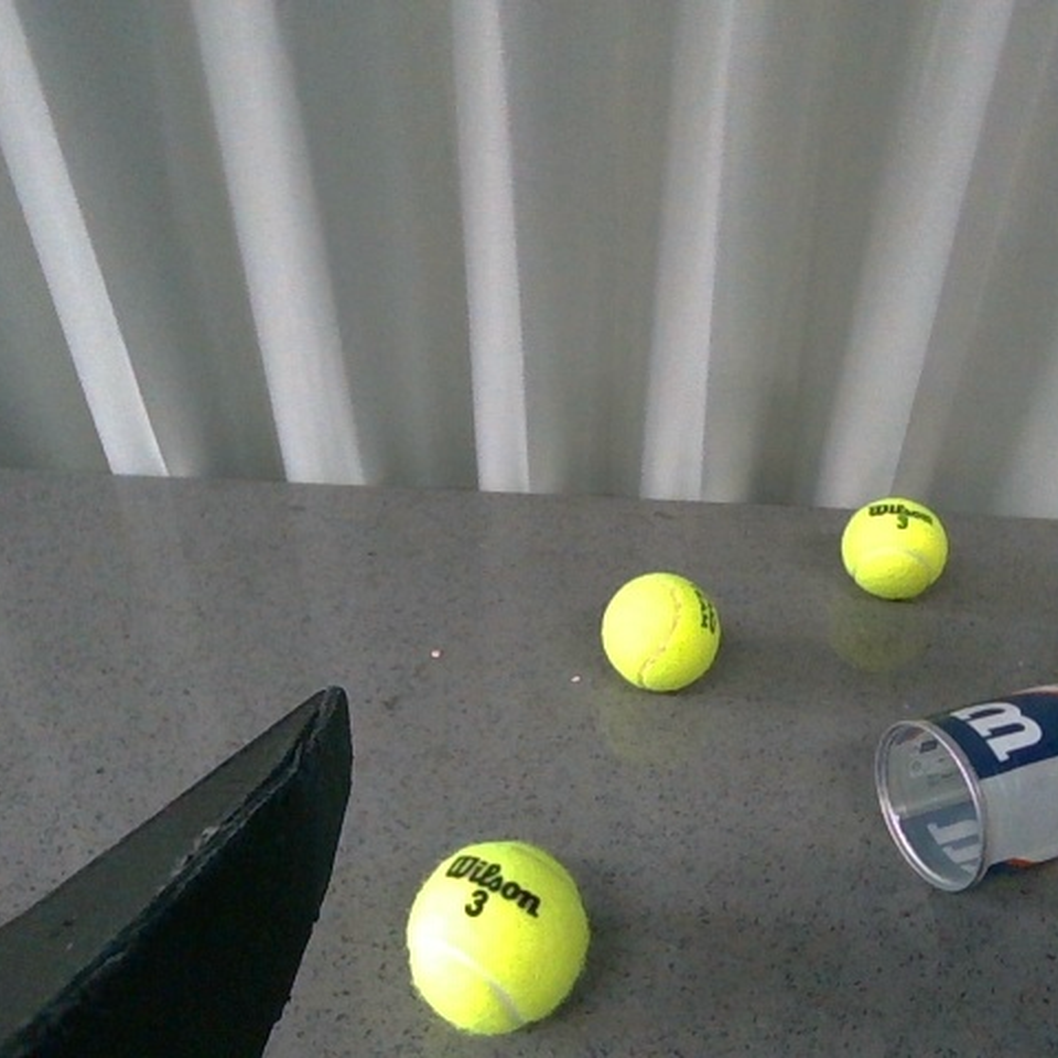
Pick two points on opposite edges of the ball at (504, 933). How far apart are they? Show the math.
Physical size ≈ 6.5 cm
Endpoints: (410, 965), (582, 908)
Size in the image = √((582 - 410)² + (965 - 908)²) = 181 px
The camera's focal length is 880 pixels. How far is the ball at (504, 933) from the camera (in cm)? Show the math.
Depth = focal length × physical size / size in the image = 880 × 6.5 / 181 = 31.6 cm
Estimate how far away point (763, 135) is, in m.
0.56
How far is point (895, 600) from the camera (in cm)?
61.0
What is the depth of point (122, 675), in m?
0.50
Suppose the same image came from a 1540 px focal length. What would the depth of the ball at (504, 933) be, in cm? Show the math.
Depth = focal length × physical size / size in the image = 1540 × 6.5 / 181 = 55.3 cm
